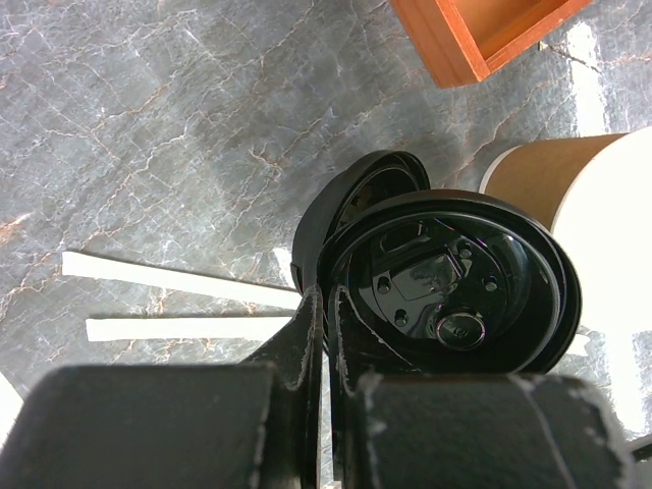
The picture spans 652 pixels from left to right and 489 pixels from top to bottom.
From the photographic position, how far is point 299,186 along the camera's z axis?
230mm

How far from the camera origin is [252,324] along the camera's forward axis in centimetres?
25.1

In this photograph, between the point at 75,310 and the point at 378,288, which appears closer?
the point at 378,288

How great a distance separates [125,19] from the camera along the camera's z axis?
196 mm

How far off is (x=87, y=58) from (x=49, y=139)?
47 millimetres

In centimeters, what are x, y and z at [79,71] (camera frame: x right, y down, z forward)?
(-12.8, -8.8, 20.0)

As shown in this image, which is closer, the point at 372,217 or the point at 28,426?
the point at 28,426

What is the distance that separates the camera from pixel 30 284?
23.0cm

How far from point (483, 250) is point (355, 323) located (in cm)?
6.2

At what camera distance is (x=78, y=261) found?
22.6cm

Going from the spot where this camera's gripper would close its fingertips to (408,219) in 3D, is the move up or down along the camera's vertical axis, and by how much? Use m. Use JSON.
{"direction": "up", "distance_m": 0.027}

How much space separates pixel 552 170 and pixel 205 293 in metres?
0.197

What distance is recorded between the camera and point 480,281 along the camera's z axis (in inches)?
5.84

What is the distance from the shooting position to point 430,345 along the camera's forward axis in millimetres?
162

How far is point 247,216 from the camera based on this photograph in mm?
232

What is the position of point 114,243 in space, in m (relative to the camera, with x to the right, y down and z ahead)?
(-0.125, -0.001, 0.228)

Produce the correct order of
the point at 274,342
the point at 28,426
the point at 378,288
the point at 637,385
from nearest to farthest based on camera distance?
1. the point at 28,426
2. the point at 274,342
3. the point at 378,288
4. the point at 637,385

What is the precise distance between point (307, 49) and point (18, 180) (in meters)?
0.170

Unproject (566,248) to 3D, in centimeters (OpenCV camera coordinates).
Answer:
(9.3, 0.1, 15.6)

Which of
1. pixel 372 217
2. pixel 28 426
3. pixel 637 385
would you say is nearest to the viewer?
pixel 28 426

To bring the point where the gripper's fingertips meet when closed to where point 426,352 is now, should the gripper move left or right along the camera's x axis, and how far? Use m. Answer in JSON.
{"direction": "right", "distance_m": 0.040}

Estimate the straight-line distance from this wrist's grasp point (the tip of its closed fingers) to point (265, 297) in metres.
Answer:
0.107

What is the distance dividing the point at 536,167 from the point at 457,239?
0.075 m

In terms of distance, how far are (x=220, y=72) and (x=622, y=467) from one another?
0.223 m

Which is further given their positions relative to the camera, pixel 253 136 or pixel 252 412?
pixel 253 136

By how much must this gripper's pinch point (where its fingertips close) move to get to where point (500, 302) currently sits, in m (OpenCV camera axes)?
(0.065, 0.002, 0.000)

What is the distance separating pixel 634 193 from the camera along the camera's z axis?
0.505 feet
